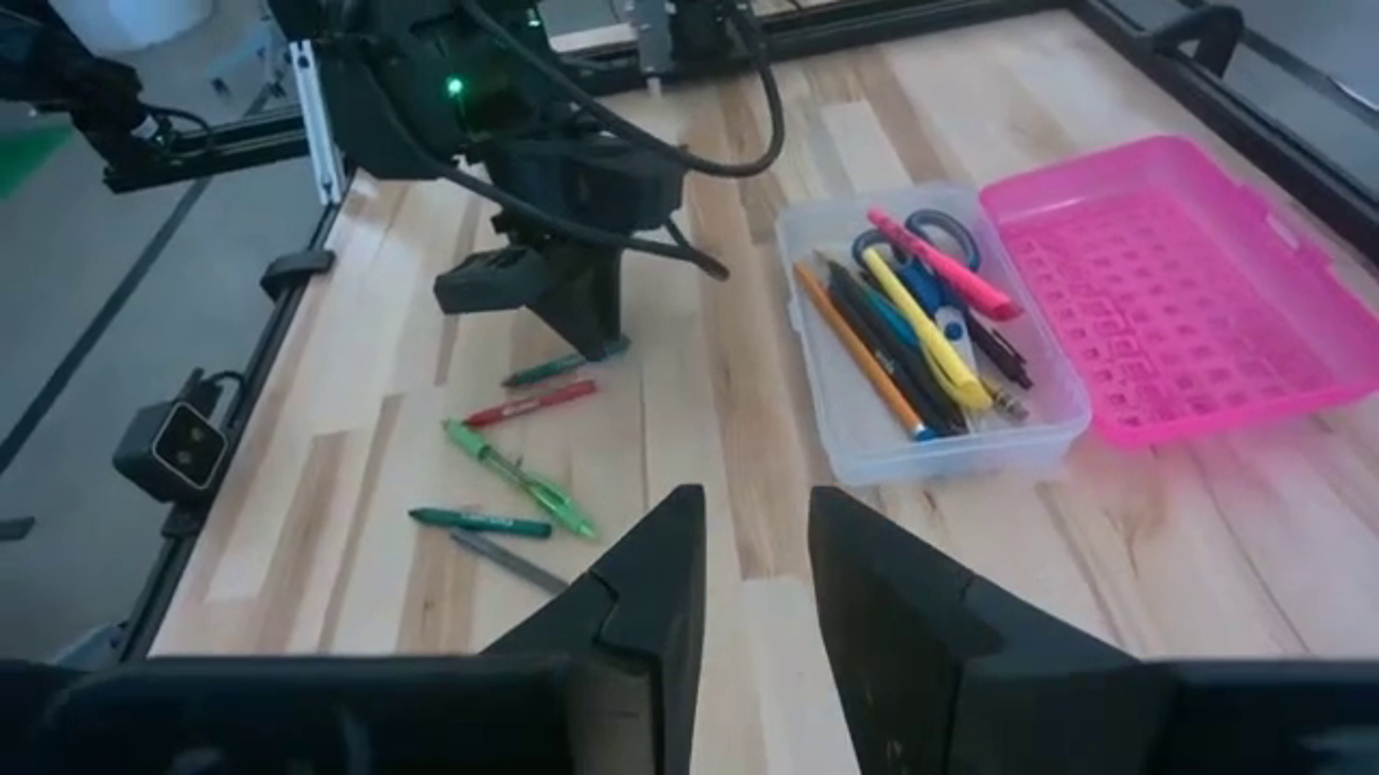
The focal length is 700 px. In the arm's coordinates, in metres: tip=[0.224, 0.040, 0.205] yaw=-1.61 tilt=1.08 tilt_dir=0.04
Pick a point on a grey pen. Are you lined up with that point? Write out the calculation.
Grey pen: pixel (524, 569)
Where the gripper would land, going straight down: below the picture
Gap right in the picture ~ -0.131 m
Gap up in the picture ~ 0.113 m
Picture right, in the arm's axes = (cos(yaw), sin(yaw)) = (cos(-1.61), sin(-1.61)) = (-0.039, -0.999)
Picture up, in the arm's axes = (-sin(yaw), cos(yaw)) = (0.999, -0.039)
Move = gap right * picture right + gap up * picture up = -0.131 * (-0.039, -0.999) + 0.113 * (0.999, -0.039) = (0.118, 0.126) m
Target = tip + move = (0.224, 0.040) + (0.118, 0.126) = (0.342, 0.166) m
Length of the move = sqrt(0.118**2 + 0.126**2) = 0.173 m
Lined up (within 0.02 m)? 0.173 >= 0.02, so no
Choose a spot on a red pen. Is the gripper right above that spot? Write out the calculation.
Red pen: pixel (979, 291)
Where the gripper would land, going straight down: below the picture
Gap right in the picture ~ 0.129 m
Gap up in the picture ~ 0.252 m
Picture right, in the arm's axes = (cos(yaw), sin(yaw)) = (cos(-1.61), sin(-1.61)) = (-0.039, -0.999)
Picture up, in the arm's axes = (-sin(yaw), cos(yaw)) = (0.999, -0.039)
Move = gap right * picture right + gap up * picture up = 0.129 * (-0.039, -0.999) + 0.252 * (0.999, -0.039) = (0.247, -0.139) m
Target = tip + move = (0.224, 0.040) + (0.247, -0.139) = (0.471, -0.099) m
Length of the move = sqrt(0.247**2 + (-0.139)**2) = 0.283 m
Lined up (within 0.02 m)? 0.283 >= 0.02, so no
